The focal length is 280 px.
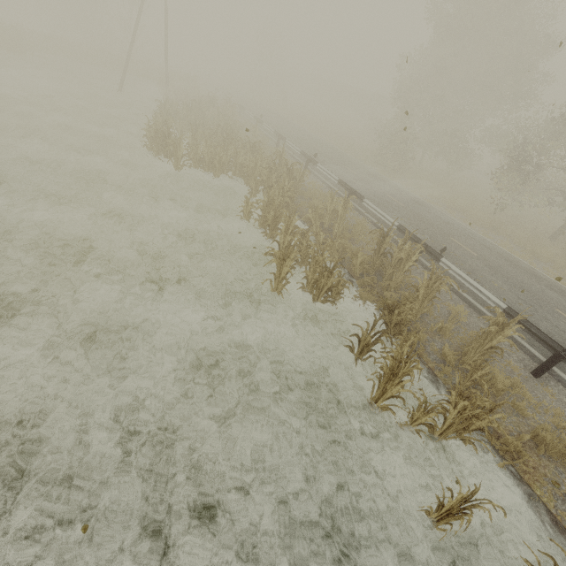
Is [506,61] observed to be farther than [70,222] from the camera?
Yes

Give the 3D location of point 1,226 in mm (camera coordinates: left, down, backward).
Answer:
(7834, -1562, -7871)

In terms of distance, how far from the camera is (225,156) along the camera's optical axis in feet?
44.8

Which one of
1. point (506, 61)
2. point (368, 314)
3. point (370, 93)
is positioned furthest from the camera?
point (370, 93)

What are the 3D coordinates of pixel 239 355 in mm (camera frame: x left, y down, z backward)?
(1000, 1667, -6465)

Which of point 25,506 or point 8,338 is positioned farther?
point 8,338

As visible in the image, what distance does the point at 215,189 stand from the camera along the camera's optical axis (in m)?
13.6

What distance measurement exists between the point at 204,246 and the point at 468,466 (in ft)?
29.5

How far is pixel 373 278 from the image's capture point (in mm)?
9156

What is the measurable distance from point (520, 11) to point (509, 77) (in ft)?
12.7

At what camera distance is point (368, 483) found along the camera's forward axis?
4980 millimetres

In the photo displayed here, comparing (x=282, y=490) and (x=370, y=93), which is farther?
(x=370, y=93)

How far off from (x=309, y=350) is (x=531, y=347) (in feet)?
22.3

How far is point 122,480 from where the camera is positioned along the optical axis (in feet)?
13.7

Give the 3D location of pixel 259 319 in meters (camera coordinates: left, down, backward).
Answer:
(0.63, 0.98, -7.55)

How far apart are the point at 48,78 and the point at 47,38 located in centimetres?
1267

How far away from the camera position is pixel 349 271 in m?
9.93

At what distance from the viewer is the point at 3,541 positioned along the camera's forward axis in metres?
3.43

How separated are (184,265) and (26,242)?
4076mm

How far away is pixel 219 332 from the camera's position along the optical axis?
270 inches

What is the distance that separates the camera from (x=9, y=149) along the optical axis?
1150 cm

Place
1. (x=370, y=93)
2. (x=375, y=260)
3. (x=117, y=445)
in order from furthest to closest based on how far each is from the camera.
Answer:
(x=370, y=93) → (x=375, y=260) → (x=117, y=445)

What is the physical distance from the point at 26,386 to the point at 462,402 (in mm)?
7682
